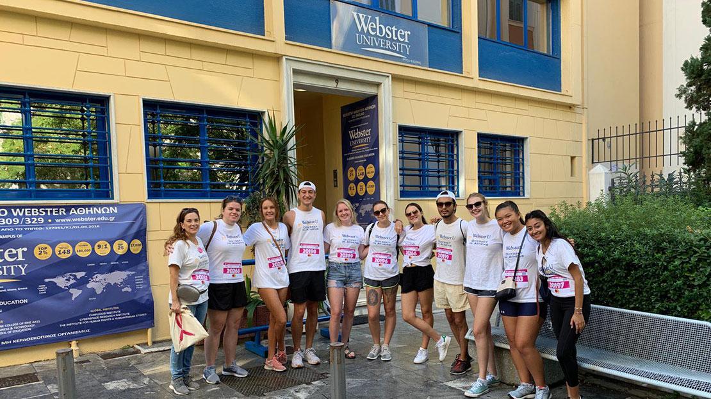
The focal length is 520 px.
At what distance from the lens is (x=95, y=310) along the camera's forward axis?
21.2 feet

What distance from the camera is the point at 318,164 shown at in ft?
38.3

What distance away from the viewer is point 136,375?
560 cm

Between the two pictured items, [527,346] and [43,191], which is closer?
[527,346]

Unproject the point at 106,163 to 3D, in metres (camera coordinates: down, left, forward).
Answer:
(-0.48, 3.31, 6.91)

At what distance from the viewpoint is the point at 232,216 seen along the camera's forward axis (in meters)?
5.23

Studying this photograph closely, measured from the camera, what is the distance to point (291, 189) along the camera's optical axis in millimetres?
7793

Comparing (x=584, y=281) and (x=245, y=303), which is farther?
(x=245, y=303)

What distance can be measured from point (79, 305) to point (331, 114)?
6168 millimetres

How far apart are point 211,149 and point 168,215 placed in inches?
49.5

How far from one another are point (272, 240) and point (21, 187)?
3392 millimetres

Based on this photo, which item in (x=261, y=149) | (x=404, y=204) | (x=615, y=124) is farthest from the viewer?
(x=615, y=124)

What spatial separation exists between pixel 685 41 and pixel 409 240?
1462 centimetres

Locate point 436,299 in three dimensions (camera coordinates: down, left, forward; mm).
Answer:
(1052, -856, 5500)

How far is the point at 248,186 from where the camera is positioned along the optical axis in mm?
8133

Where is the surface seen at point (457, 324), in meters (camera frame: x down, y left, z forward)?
(1.31, -1.07, 5.45)

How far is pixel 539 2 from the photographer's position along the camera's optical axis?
42.7 ft

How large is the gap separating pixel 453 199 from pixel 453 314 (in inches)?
47.5

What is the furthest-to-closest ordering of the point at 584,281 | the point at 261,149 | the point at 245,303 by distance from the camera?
the point at 261,149
the point at 245,303
the point at 584,281

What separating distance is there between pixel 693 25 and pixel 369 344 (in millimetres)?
15038

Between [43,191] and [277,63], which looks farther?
[277,63]

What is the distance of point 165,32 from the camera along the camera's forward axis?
7.16 metres

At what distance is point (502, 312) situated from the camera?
4.62 metres
